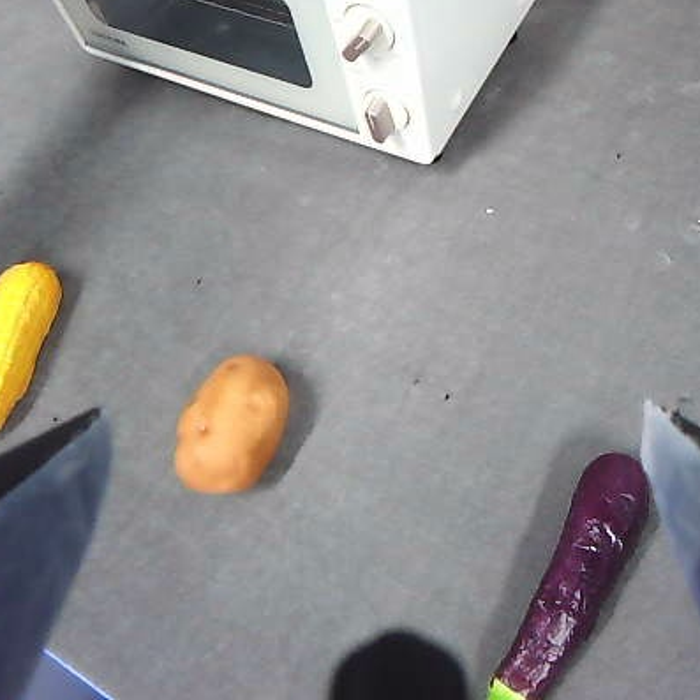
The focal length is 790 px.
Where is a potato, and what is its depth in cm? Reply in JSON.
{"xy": [223, 404], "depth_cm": 49.1}
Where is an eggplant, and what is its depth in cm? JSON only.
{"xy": [610, 510], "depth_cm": 9.8}
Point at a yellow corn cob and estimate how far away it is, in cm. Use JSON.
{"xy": [23, 304], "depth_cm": 57.6}
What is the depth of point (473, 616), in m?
0.464
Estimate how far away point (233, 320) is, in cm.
58.8
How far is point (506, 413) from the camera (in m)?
0.523
